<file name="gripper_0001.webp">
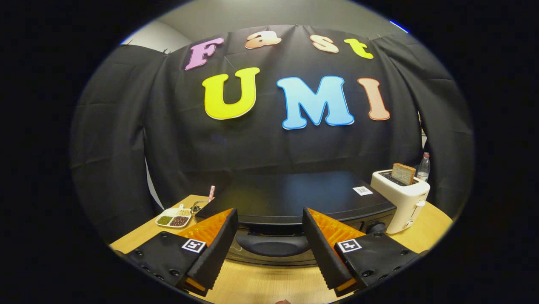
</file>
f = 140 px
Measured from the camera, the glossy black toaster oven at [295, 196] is 24.0cm away.
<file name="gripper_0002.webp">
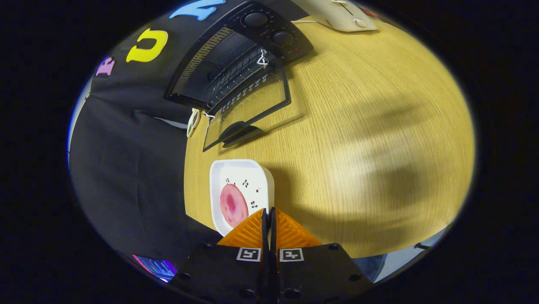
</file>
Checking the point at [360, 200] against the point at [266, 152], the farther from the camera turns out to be the point at [266, 152].
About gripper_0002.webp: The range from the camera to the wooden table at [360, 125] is 13.9cm.
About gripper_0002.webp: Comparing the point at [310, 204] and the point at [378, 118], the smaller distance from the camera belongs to the point at [378, 118].
